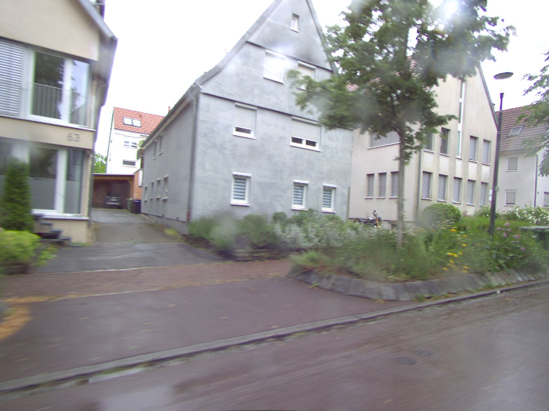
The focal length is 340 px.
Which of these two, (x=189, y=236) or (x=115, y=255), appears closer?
(x=115, y=255)

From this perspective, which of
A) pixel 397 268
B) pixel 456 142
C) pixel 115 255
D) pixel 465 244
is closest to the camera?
pixel 397 268

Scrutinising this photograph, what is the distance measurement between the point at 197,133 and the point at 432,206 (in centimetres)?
1337

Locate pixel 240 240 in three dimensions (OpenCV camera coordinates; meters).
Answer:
(-0.96, 0.92, 9.32)

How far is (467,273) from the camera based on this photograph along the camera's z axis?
272 inches

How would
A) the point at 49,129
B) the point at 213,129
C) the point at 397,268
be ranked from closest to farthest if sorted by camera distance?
1. the point at 397,268
2. the point at 49,129
3. the point at 213,129

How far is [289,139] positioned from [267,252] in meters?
6.96

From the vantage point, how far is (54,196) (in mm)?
10240

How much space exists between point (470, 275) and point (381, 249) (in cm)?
201

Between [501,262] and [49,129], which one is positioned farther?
[49,129]

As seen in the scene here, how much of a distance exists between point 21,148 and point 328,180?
11.7 m

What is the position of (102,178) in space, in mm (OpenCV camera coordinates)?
(-18404, -2773, 35448)

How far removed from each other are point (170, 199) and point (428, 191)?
49.0 ft

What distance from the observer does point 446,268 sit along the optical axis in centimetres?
678

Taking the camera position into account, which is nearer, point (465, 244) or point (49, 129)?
point (465, 244)

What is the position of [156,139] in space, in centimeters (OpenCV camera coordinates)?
(-725, -387, 2050)

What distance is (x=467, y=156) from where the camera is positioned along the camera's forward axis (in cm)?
2300

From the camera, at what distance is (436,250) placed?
24.4ft

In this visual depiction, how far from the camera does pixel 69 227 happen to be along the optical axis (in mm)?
10359

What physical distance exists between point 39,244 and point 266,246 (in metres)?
5.72

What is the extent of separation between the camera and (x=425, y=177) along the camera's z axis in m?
20.6

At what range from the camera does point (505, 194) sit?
28203mm

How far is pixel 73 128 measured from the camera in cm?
1034
